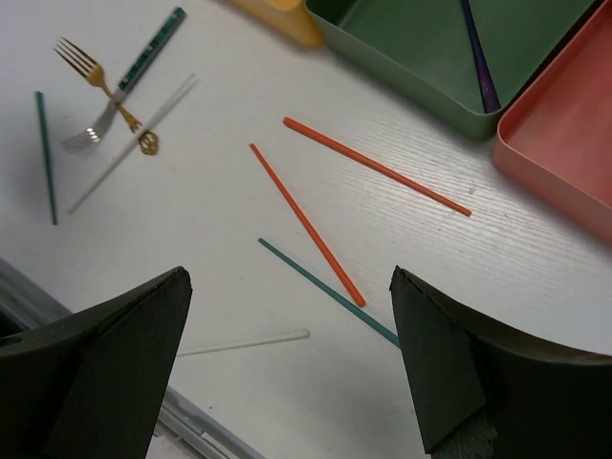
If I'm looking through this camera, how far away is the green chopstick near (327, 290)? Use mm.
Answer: The depth is 328 mm.
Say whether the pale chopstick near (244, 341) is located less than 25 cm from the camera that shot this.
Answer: no
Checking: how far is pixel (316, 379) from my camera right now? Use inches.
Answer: Depth: 12.8 in.
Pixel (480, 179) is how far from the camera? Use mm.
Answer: Estimated at 293 mm.
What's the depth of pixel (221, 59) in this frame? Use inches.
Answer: Looks like 15.6 in.
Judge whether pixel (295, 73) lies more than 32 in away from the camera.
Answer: no
